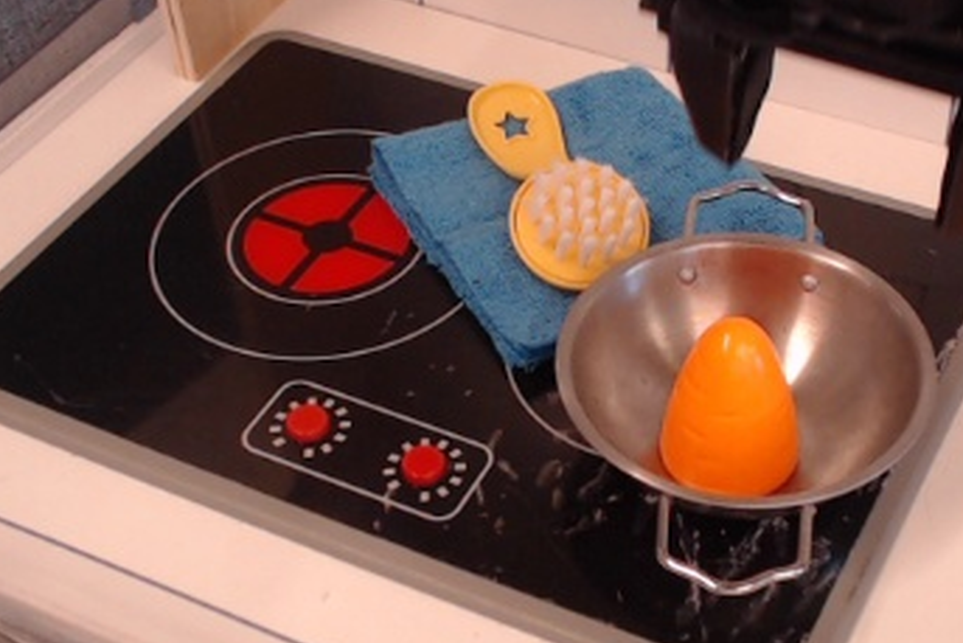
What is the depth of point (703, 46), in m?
0.356
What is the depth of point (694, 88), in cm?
37.0
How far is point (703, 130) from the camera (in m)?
0.385
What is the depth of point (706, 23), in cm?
35.2
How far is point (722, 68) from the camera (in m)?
0.360
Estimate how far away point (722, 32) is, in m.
0.355
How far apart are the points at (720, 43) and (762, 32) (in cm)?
1.2
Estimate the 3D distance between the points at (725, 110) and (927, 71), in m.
0.046
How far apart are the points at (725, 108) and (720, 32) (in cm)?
2.2
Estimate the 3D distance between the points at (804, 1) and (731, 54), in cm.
2.3
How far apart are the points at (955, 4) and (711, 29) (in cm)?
5.0
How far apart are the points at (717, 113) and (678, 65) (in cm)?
1.6
